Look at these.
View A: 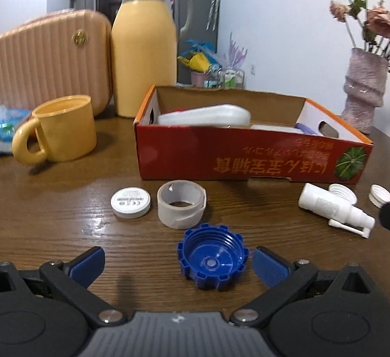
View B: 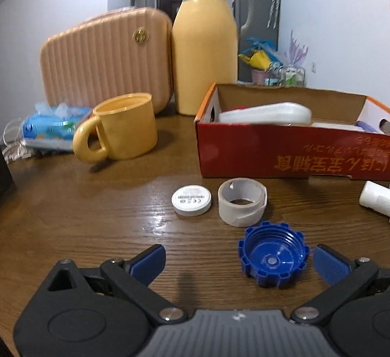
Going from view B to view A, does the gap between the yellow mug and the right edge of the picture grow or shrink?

grow

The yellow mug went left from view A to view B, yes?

no

